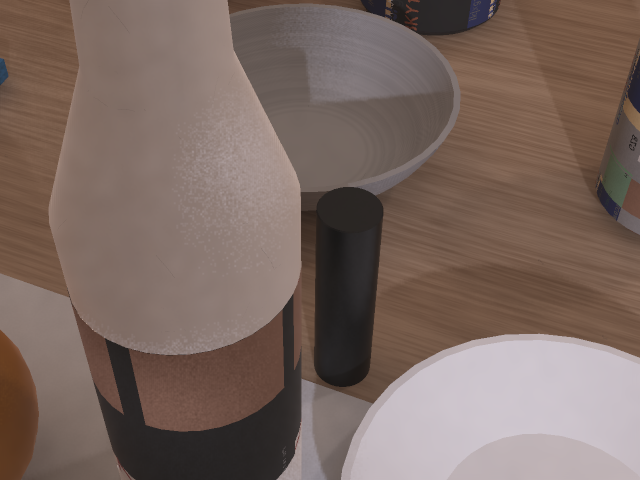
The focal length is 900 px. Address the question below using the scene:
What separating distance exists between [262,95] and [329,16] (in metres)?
0.053

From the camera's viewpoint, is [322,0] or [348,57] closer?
[348,57]

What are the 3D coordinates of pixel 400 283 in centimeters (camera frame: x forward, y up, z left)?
(38.4, -1.9, -3.4)

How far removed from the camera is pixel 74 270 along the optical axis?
0.203 meters

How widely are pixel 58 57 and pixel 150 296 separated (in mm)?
339

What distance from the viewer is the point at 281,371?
0.239 m

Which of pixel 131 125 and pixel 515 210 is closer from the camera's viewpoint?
pixel 131 125

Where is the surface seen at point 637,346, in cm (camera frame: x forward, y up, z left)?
(36.2, -4.3, -12.7)

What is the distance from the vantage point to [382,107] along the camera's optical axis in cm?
45.2

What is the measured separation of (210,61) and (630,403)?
220mm

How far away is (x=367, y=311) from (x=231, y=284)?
0.408 ft

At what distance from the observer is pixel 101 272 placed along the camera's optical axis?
0.197m

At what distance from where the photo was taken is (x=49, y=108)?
465 mm

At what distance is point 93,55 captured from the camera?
17.4 centimetres

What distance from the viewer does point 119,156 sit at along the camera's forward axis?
183 millimetres

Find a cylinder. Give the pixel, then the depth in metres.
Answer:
(346, 283), 0.303 metres

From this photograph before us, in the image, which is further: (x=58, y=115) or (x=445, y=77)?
(x=58, y=115)

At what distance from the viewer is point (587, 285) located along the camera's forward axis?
1.261ft
